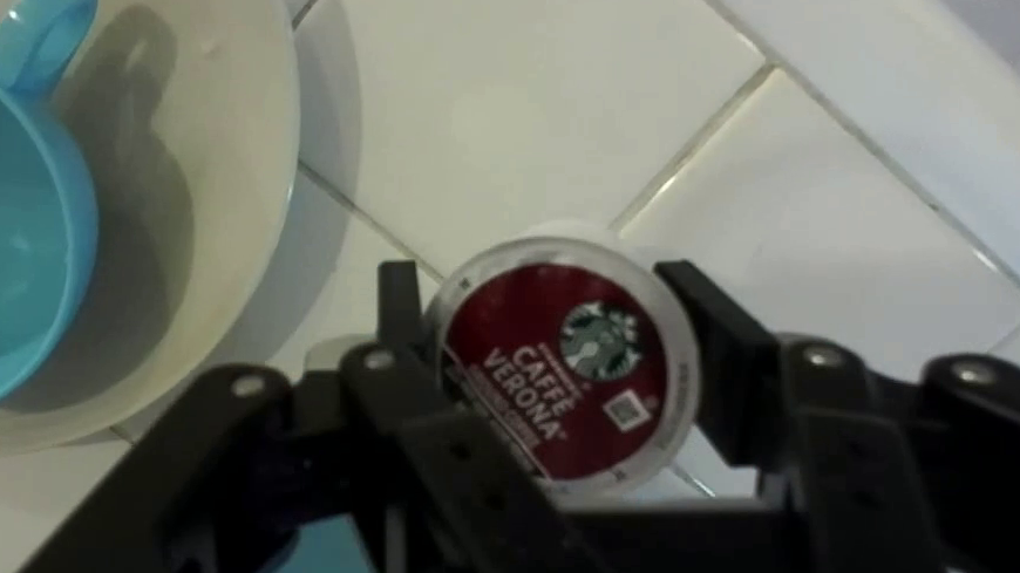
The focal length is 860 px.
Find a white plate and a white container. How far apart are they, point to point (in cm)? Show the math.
White plate: pixel (236, 74), depth ≈ 23.7 cm
White container: pixel (565, 365), depth ≈ 15.6 cm
Gap across the image ≈ 9.8 cm
Depth gap = 23.7 - 15.6 = 8.1 cm
Distance = sqrt(gap across the image^2 + depth gap^2) = sqrt(9.8^2 + 8.1^2) = 12.7 cm
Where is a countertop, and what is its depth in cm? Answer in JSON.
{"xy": [518, 48], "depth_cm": 24.4}
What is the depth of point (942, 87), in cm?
23.7
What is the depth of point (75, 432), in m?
0.254
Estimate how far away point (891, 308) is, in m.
0.255
